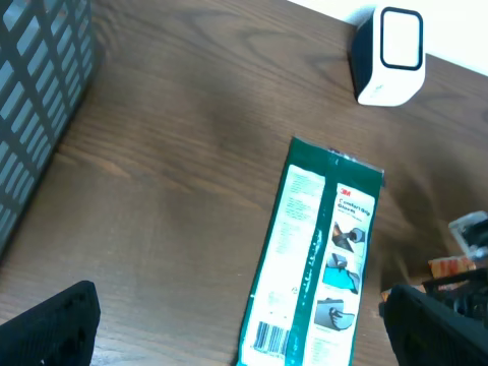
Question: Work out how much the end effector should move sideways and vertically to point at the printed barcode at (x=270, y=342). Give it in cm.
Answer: Right by 3 centimeters, then down by 24 centimeters

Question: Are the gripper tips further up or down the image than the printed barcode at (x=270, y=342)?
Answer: Up

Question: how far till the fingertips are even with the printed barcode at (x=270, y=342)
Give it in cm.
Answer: Around 18 centimeters

